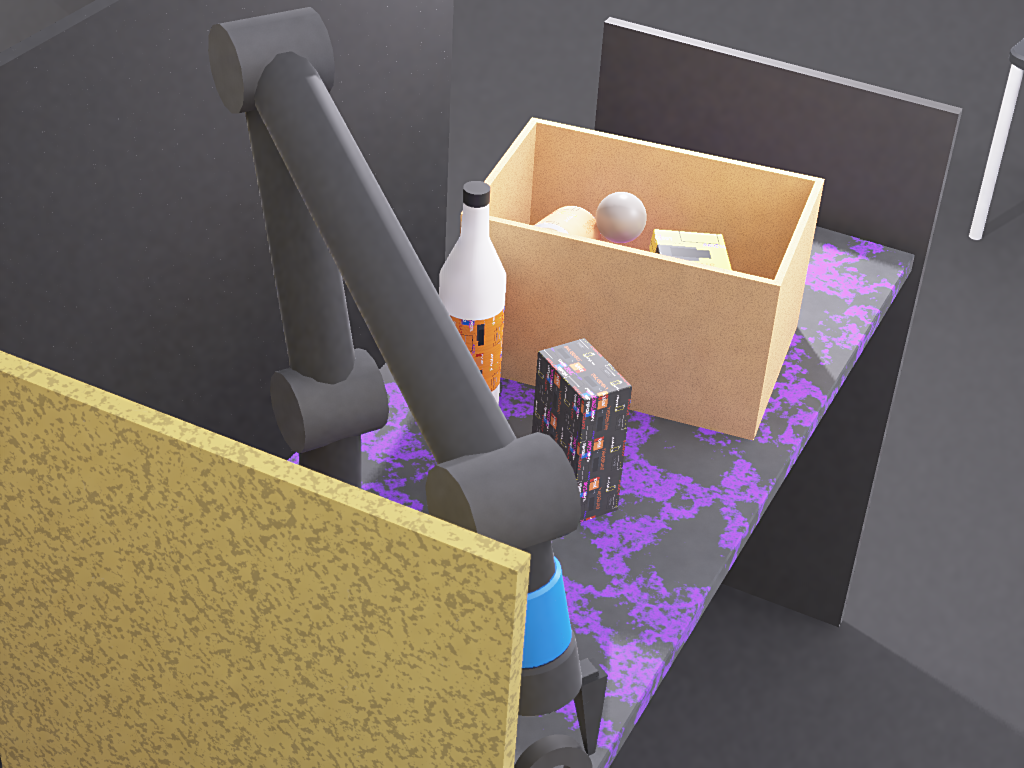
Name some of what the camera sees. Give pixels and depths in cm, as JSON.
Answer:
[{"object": "ball", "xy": [621, 217], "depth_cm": 205.8}, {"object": "box", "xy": [584, 419], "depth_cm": 179.1}]

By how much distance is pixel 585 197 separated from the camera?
2.205 metres

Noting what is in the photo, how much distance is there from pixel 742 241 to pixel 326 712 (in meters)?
1.036

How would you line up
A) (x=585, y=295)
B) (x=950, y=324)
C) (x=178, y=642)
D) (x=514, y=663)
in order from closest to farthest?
1. (x=514, y=663)
2. (x=178, y=642)
3. (x=585, y=295)
4. (x=950, y=324)

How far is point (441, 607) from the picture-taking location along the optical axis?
120.5 centimetres

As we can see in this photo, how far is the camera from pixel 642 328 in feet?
6.499

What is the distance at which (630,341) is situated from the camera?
78.63 inches

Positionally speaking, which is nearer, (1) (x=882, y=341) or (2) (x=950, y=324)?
(1) (x=882, y=341)

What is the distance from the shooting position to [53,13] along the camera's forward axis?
458.2 cm

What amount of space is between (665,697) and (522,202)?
3.013ft

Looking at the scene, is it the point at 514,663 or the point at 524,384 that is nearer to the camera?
the point at 514,663

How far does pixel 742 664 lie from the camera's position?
276.4 centimetres

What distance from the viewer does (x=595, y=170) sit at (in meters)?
2.177

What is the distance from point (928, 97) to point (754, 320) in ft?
8.998

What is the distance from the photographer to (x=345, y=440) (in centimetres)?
171.3

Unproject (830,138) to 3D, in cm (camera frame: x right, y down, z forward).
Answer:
(44.7, -34.4, 237.9)

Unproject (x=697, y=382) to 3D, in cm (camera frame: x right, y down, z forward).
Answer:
(21.8, -0.2, 199.8)

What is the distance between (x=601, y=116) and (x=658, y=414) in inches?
25.93
